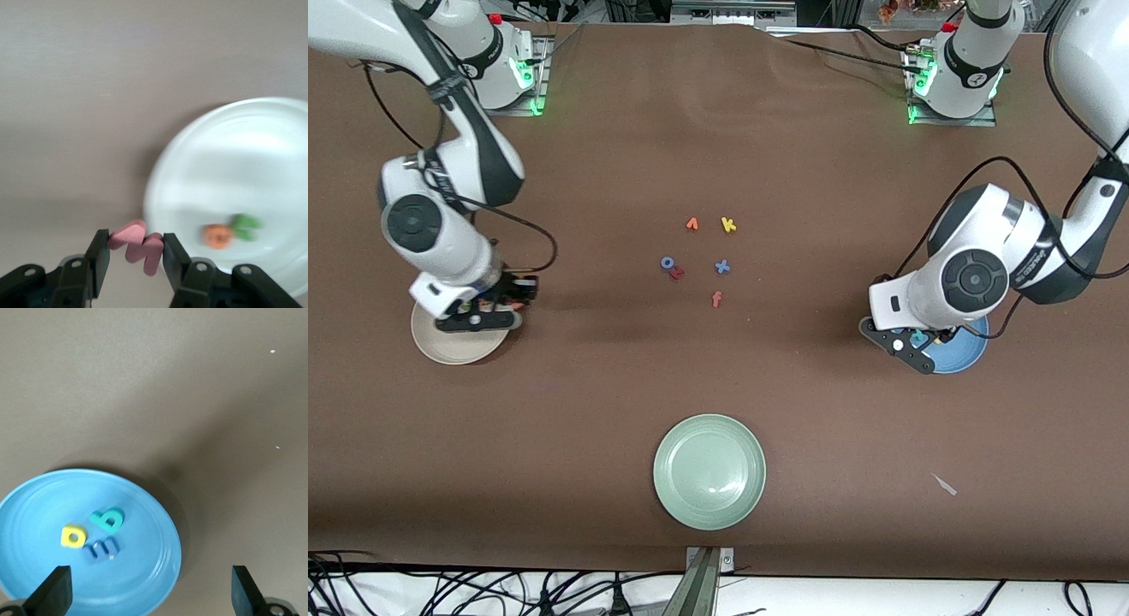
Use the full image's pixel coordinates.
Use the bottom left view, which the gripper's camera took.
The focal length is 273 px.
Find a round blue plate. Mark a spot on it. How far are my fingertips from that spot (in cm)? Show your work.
Where the fingertips would meet: pixel (152, 571), depth ≈ 16.4 cm
Round blue plate: pixel (20, 507), depth ≈ 26.8 cm
Forward = object depth - fingertip depth = 26.8 - 16.4 = 10.4 cm
Right of the fingertips ≈ -13.8 cm
Down from the fingertips ≈ -2.4 cm
Distance = √(forward² + right² + down²) = √(10.4² + (-13.8)² + (-2.4)²) = 17.4 cm
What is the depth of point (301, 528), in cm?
31.0
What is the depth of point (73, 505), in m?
0.280
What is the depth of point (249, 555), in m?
0.318
